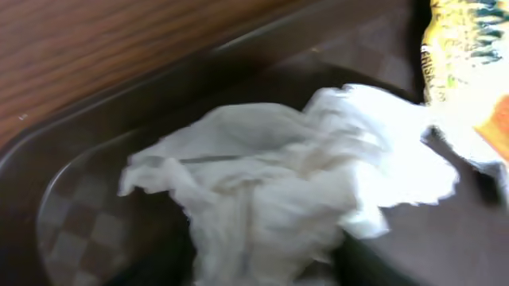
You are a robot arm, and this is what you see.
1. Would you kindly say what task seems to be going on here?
It may be picking up or clearing items from a surface, though the photo alone doesn't make that certain.
2. Up or down, in the image from the gripper's camera, to point the fingers at the crumpled white tissue at x=287, y=175? Answer in a sentence.
In the camera picture, the jaws need to travel toward the crumpled white tissue at x=287, y=175 by going up.
3. If I'm looking through this camera, how far away is the crumpled white tissue at x=287, y=175? Answer in a sentence.
The camera is separated from the crumpled white tissue at x=287, y=175 by 3.2 in.
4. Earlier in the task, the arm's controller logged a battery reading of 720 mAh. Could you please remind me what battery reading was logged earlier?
720 mAh
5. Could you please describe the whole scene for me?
A crumpled white item that looks like a tissue lies on a dark, tray-like surface with a raised rim. Part of a colourful item with yellow, white and orange areas shows at the right edge, and brown wood grain is visible at the upper left. The picture is quite blurry.
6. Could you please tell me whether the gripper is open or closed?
I'm afraid I can't tell, as no gripper fingers are clearly visible in this photo.
7. Can you confirm the crumpled white tissue at x=287, y=175 lies to the right of the end effector?
yes
